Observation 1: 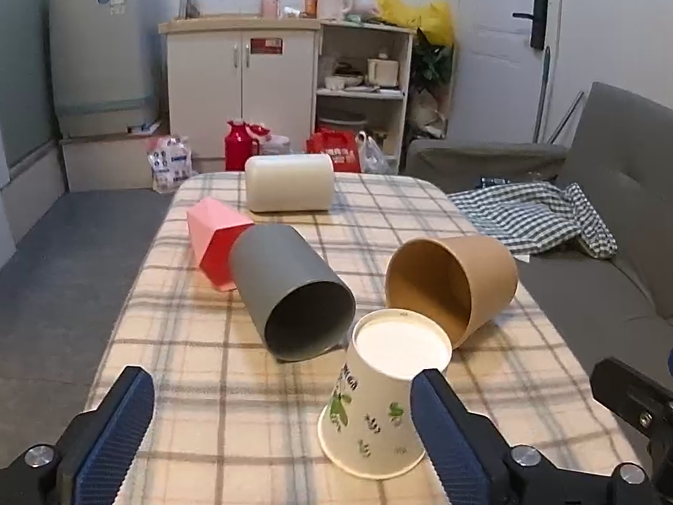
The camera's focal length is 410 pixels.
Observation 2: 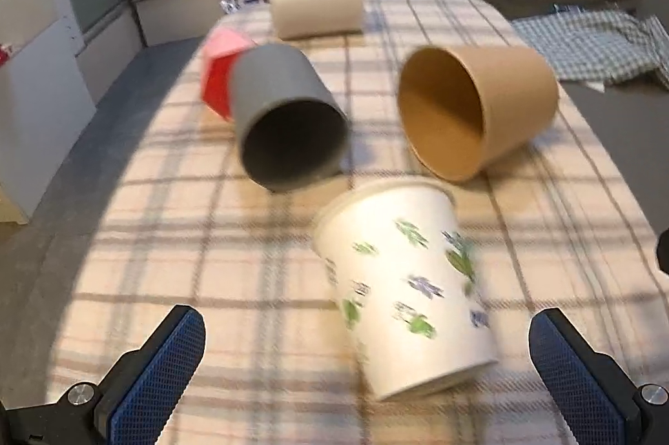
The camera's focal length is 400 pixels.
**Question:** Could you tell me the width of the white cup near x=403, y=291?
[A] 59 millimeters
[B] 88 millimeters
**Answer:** [A]

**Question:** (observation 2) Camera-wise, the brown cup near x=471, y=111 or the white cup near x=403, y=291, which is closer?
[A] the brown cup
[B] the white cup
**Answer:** [B]

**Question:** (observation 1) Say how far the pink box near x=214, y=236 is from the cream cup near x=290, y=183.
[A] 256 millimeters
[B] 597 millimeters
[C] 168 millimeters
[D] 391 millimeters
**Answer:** [C]

